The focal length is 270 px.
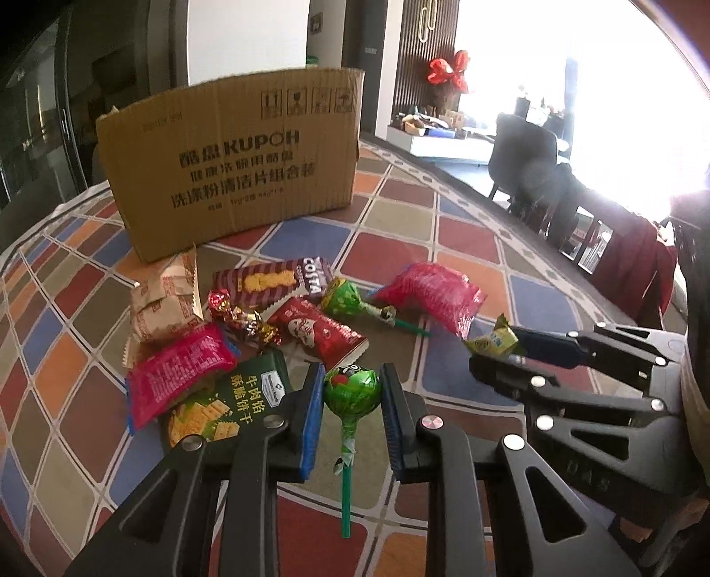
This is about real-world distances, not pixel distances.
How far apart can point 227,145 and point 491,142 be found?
3.205m

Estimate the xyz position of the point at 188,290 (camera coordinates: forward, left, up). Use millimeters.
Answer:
(141, 96, 7)

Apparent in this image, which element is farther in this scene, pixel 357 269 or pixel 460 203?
pixel 460 203

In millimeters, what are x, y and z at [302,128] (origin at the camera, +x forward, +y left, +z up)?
(195, 42, 146)

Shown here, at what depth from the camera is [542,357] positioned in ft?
0.438

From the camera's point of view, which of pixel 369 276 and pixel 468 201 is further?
pixel 468 201

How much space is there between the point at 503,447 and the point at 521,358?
0.116m

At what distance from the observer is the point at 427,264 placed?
18.4 cm

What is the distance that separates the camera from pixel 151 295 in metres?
0.133

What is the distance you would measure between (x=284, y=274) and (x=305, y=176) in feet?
0.340

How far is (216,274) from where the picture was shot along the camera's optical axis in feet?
0.631

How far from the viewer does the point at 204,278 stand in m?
0.202

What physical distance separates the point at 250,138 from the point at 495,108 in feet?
11.650

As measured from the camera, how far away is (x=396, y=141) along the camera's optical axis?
215.3 centimetres

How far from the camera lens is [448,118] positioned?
209.2 cm

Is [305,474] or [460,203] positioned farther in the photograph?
[460,203]

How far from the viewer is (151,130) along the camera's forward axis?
0.430ft
